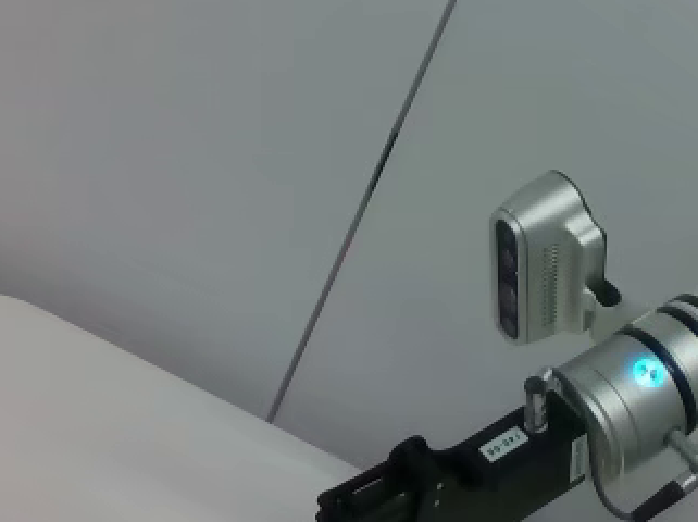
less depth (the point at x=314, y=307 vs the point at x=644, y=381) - The point at x=644, y=381.
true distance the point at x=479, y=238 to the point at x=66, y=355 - 26 centimeters.
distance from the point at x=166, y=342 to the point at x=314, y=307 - 10 centimeters.
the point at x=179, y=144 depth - 86 centimeters.
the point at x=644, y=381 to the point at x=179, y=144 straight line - 39 centimeters.
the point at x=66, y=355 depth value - 81 centimeters.
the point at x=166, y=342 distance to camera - 87 centimeters.
